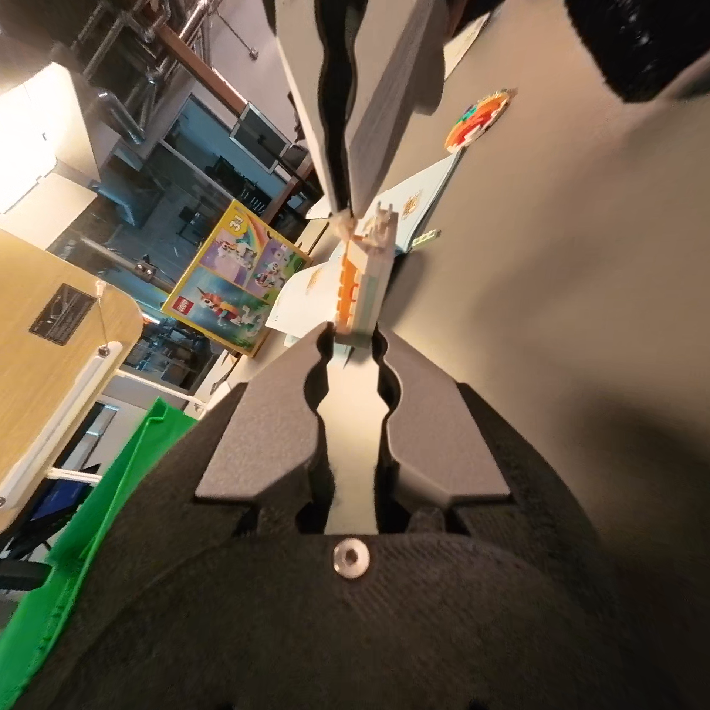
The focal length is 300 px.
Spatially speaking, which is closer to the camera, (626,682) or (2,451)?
(626,682)

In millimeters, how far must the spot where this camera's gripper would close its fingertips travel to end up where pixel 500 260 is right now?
104

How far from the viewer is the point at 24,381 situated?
0.35 metres

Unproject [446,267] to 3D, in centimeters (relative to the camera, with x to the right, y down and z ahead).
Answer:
(6.8, -6.5, 22.1)

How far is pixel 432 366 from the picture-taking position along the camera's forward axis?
4.05 inches

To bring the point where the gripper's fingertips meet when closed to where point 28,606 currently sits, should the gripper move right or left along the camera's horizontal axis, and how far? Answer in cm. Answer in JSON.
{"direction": "left", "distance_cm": 28.1}

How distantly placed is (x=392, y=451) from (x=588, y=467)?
0.262 feet

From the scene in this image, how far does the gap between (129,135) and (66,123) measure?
5.46 meters

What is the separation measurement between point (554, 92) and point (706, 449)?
274 mm

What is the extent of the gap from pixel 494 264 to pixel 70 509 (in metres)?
1.62

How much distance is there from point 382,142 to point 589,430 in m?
0.13

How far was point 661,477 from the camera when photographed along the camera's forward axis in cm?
9.0

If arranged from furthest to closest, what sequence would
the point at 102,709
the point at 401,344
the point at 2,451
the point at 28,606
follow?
the point at 2,451 → the point at 28,606 → the point at 401,344 → the point at 102,709

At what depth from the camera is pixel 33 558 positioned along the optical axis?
216.4 centimetres

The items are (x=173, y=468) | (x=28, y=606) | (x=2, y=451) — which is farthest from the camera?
(x=2, y=451)

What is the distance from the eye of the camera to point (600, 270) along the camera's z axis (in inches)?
5.30

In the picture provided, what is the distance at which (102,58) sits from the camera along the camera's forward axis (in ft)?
11.80

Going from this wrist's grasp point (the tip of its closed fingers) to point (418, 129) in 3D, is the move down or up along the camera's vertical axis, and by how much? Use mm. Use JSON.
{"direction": "up", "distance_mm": 311}

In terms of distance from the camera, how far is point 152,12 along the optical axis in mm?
3602

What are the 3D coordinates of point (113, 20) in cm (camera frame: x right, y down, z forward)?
(-278.8, -385.9, 343.7)

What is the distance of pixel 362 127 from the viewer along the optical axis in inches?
3.97

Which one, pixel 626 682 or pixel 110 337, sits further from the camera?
pixel 110 337

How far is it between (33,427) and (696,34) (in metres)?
0.61

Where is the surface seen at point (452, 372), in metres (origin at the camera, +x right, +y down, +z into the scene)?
(0.055, 0.010, 0.168)

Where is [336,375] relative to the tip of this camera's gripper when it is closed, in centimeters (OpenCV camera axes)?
(-1.6, 3.3, 10.8)

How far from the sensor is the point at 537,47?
28.5 cm

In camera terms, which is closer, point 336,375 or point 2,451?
point 336,375
